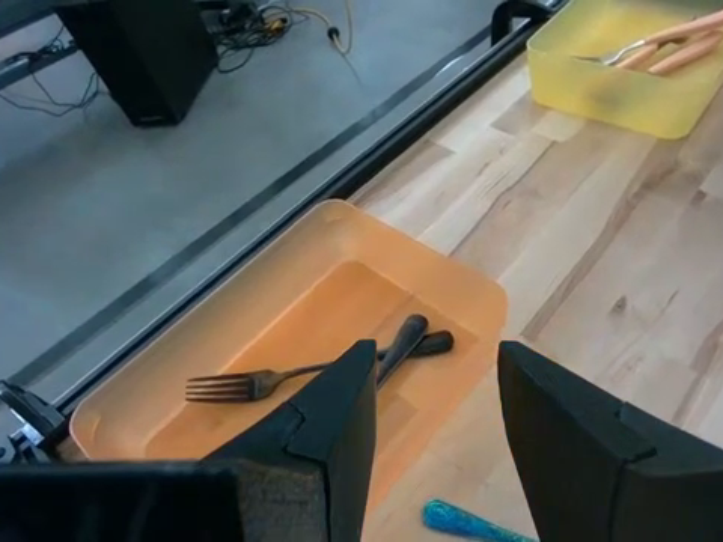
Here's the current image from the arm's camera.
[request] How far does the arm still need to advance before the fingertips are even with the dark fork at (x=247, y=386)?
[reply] To be level with the dark fork at (x=247, y=386), the gripper must still advance 23.6 cm.
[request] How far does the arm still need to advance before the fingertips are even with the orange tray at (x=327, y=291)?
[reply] To be level with the orange tray at (x=327, y=291), the gripper must still advance 31.2 cm.
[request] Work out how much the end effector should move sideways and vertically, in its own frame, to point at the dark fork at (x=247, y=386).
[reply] Aligning the claw with the dark fork at (x=247, y=386) in the gripper's own frame takes 12.7 cm to the left and 15.9 cm down.
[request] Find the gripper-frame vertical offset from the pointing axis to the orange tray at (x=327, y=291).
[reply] The gripper's vertical error to the orange tray at (x=327, y=291), expressed in its own frame, is 10.8 cm down.
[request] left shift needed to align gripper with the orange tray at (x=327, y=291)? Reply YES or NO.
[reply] YES
